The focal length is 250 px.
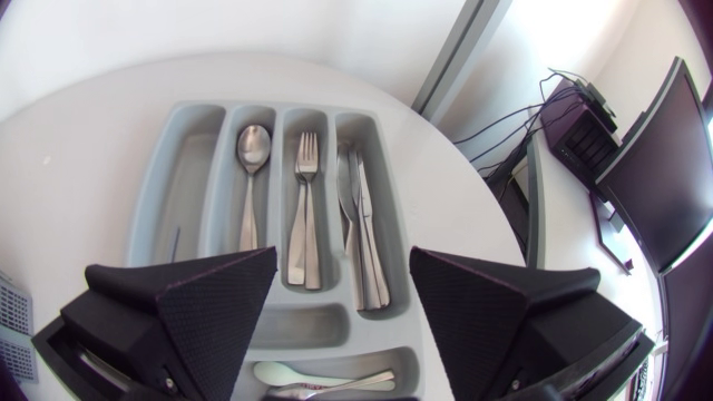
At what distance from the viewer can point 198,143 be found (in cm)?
30.9

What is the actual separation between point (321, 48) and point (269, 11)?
164 millimetres

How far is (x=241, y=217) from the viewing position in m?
0.268

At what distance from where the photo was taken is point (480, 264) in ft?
0.220

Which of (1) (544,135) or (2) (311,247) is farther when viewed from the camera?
(1) (544,135)

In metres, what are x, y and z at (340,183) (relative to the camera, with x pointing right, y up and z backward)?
(-0.008, 0.006, -0.329)

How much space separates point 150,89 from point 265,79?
23.7 cm

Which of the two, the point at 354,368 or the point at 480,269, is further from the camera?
the point at 354,368

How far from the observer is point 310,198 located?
293 mm

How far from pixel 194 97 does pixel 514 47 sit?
920mm

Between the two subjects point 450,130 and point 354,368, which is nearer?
point 354,368

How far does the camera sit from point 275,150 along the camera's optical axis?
0.919 ft

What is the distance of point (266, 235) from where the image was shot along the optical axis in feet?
0.802

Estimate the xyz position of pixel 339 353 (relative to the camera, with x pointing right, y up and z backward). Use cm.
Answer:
(-0.6, -13.9, -18.0)

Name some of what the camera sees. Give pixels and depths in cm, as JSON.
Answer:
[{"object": "pale spoon", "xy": [287, 373], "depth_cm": 18.1}]

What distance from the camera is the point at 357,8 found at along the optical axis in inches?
18.71

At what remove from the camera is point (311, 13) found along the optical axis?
1.525 ft

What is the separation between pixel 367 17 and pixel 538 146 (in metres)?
0.593
